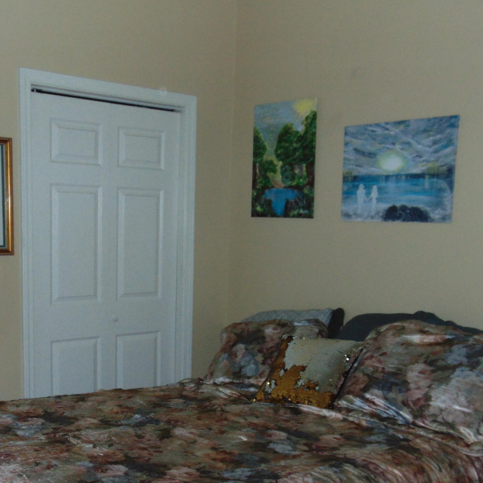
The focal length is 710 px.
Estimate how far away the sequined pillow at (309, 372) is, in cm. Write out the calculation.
Edge pixels: (256, 399), (363, 342)
Real span: about 56.3 cm
Span in pixels = sqrt((363 - 256)^2 + (399 - 342)^2) = 121 px
Distance from the camera = focal length * real span / span in pixels = 710 * 56.3 / 121 = 330.4 cm
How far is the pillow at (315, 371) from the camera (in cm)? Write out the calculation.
Edge pixels: (256, 399), (362, 342)
Real span: about 56.4 cm
Span in pixels = sqrt((362 - 256)^2 + (399 - 342)^2) = 120 px
Distance from the camera = focal length * real span / span in pixels = 710 * 56.4 / 120 = 333.7 cm
